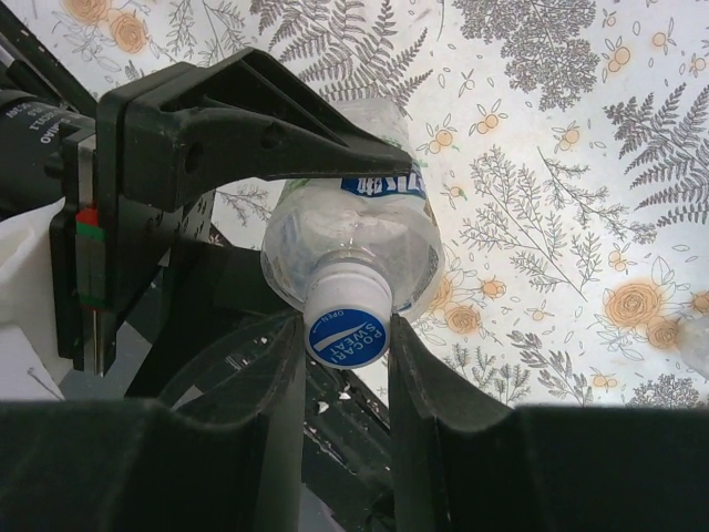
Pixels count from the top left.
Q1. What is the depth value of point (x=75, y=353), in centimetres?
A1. 13.0cm, roughly.

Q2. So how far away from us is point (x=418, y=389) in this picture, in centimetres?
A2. Looks like 8.5cm.

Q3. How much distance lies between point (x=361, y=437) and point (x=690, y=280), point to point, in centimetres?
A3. About 32.9cm, straight-line.

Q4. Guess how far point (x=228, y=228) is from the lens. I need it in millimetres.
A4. It's 384mm away.

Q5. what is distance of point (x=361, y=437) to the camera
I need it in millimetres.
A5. 450mm, roughly.

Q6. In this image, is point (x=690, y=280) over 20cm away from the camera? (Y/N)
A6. Y.

